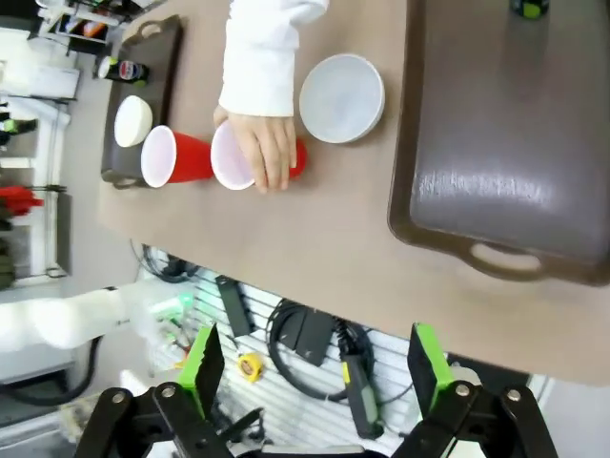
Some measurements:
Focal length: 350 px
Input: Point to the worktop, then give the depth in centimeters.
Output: (333, 257), 47 centimeters
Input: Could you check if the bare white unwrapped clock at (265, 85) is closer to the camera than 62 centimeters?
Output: Can't see any bare white unwrapped clock
